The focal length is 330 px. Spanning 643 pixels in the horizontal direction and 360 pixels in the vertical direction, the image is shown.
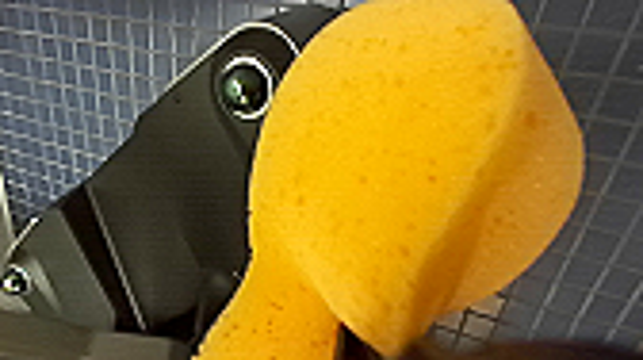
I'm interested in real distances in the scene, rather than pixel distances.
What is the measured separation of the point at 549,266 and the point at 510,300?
0.287 ft

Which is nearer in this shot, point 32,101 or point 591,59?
point 591,59

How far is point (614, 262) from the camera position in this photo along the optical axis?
500mm

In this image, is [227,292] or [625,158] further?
[625,158]

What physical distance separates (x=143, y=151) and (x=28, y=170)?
722mm

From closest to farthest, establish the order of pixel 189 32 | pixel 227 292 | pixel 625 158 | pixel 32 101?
1. pixel 227 292
2. pixel 625 158
3. pixel 189 32
4. pixel 32 101

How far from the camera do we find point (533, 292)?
1.818 feet

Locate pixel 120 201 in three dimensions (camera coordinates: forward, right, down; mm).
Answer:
(469, -270, 25)

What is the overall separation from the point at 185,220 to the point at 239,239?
73mm

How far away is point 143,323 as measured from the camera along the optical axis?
1.566 ft

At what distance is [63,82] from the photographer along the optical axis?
2.442 feet

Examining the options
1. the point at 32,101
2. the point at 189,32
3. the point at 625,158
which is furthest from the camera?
the point at 32,101

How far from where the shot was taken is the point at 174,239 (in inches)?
16.76

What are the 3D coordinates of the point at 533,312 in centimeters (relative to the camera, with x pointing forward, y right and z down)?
(56.5, 37.7, 22.0)

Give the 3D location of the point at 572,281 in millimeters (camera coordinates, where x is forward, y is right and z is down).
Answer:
(529, 415, 157)

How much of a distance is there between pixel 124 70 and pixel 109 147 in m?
0.192

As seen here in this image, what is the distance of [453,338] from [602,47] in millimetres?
523

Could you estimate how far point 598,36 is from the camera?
415 mm

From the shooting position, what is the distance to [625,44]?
1.340 feet

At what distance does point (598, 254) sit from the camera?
50.3cm

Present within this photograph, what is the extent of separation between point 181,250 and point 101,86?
499 mm

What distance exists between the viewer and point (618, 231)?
484 mm

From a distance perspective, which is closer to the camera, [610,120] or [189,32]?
[610,120]
